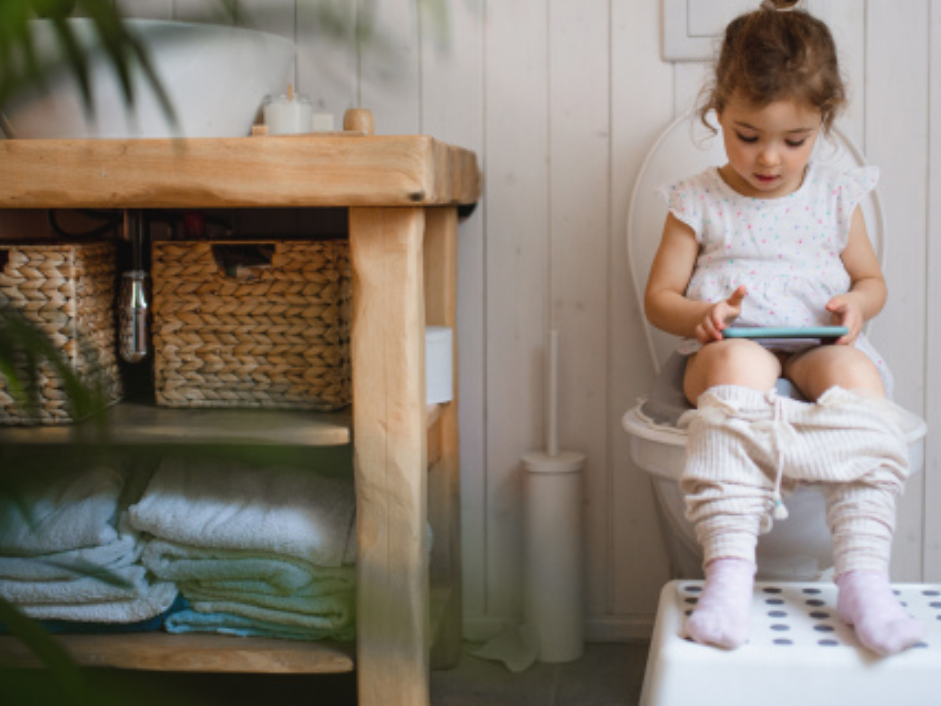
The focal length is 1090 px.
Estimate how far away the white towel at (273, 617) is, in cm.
140.3
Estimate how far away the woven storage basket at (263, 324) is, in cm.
147.7
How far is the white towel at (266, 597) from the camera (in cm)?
140.0
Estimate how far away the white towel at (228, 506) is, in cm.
139.3
